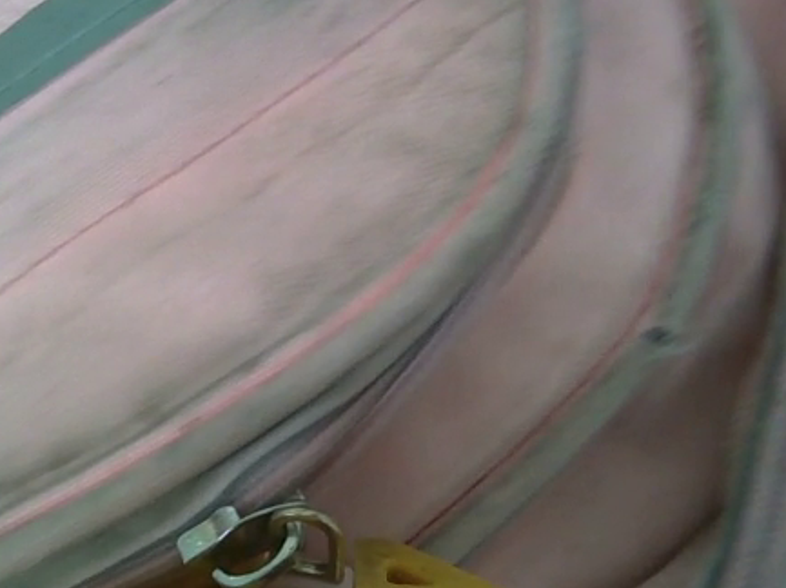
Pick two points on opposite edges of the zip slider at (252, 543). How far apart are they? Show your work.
Real size: about 1.8 cm
Endpoints: (178, 548), (341, 538)
Size in pixels = sqrt((341 - 178)^2 + (548 - 538)^2) = 163 px
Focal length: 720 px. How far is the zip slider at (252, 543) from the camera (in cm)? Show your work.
Depth = focal length * real size / size in pixels = 720 * 1.8 / 163 = 8.0 cm
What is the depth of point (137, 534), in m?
0.080
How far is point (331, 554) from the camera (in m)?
0.078
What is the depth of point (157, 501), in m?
0.081
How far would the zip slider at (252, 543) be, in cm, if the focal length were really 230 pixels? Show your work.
Depth = focal length * real size / size in pixels = 230 * 1.8 / 163 = 2.5 cm
